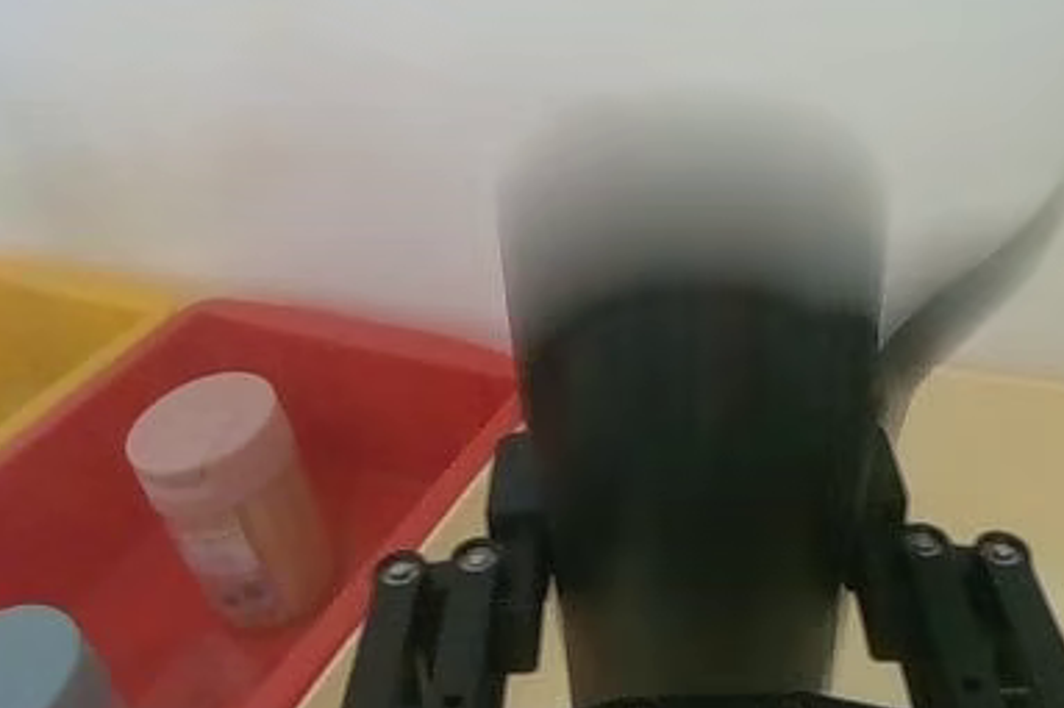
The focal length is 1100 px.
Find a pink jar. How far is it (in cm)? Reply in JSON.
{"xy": [209, 451], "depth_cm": 34.8}
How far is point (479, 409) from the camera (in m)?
0.395
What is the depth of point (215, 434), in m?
0.355
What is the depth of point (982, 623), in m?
0.138
